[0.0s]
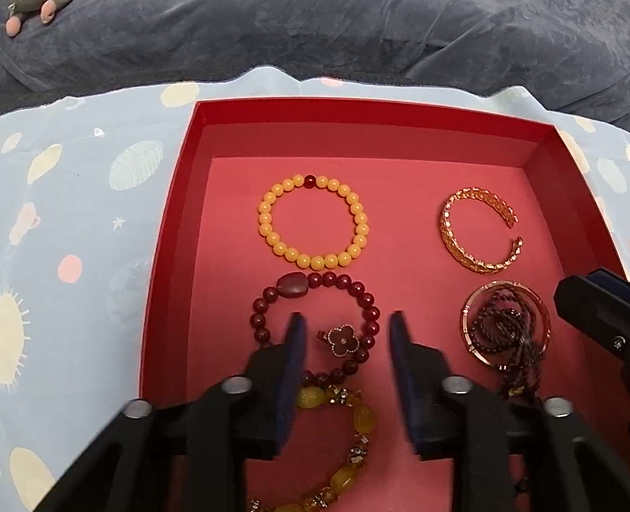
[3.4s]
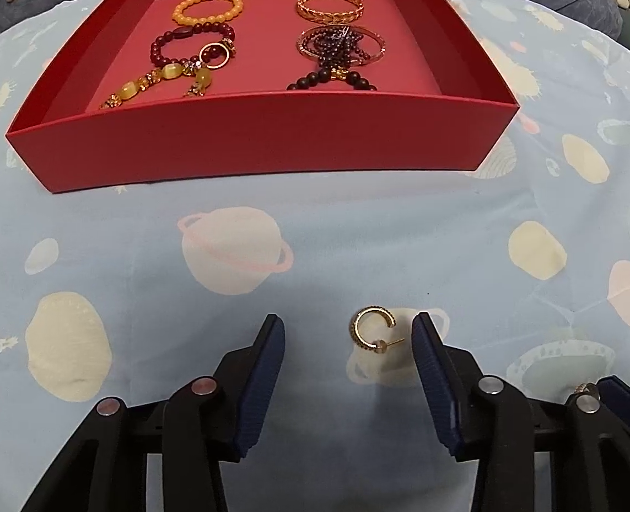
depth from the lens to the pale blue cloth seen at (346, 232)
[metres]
0.143 meters from the camera.

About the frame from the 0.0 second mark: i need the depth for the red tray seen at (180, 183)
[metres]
Around 0.155 meters.

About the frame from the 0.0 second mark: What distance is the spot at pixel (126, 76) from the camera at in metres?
0.589 meters, roughly.

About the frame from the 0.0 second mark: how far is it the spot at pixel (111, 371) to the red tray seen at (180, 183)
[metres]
Roughly 0.104 meters in a straight line.

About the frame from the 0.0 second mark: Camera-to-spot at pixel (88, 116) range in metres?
0.232 meters from the camera.

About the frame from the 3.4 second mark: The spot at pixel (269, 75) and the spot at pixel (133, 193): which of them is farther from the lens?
That's the spot at pixel (269, 75).

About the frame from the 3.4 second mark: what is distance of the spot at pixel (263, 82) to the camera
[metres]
Around 0.183 meters.

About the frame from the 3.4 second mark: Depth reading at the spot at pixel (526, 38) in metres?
It's 0.244 meters away.

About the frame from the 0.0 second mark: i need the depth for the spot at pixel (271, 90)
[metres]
Roughly 0.235 meters.

